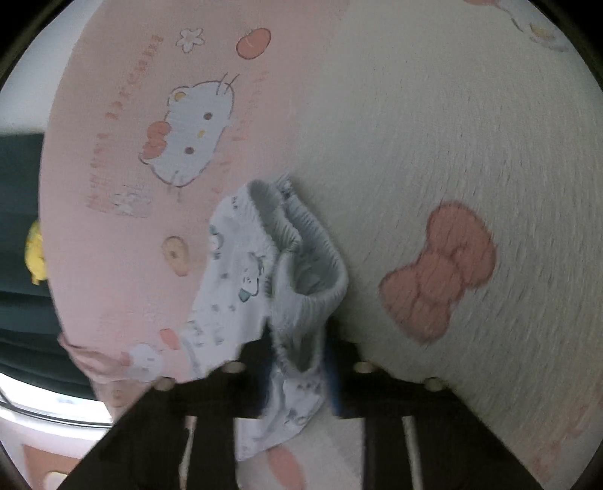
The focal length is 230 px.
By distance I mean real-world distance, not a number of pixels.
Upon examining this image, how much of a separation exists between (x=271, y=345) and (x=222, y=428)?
4.7cm

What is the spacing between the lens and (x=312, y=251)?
0.12 metres

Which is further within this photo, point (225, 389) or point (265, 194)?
point (265, 194)

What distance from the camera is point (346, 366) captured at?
3.01 inches

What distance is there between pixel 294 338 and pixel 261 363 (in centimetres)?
2.3

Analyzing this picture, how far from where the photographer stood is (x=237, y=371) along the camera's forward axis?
7.5 cm

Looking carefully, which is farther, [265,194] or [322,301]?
[265,194]

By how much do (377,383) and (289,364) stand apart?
4.4cm

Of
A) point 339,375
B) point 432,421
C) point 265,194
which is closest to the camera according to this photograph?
point 432,421

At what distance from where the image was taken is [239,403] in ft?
0.22

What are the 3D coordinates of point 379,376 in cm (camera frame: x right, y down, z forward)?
(2.7, 4.3, 7.0)

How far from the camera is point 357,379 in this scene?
6.9 centimetres

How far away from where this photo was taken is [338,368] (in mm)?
76

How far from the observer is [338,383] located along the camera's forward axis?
0.229 feet

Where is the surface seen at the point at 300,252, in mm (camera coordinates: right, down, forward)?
(0, -1, 117)

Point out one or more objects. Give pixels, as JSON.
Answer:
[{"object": "blanket", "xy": [433, 132]}]

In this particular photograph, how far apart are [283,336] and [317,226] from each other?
55 mm

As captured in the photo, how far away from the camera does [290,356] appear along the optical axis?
100 mm
